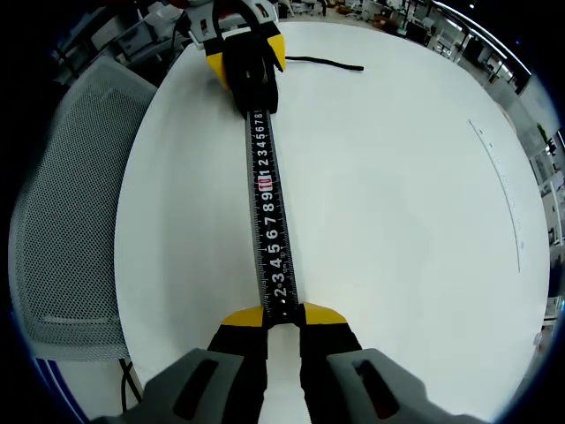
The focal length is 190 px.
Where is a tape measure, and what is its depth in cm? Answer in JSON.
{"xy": [274, 255], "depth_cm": 12.1}
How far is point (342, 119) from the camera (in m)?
0.171
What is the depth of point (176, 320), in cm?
12.3
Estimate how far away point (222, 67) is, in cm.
14.3
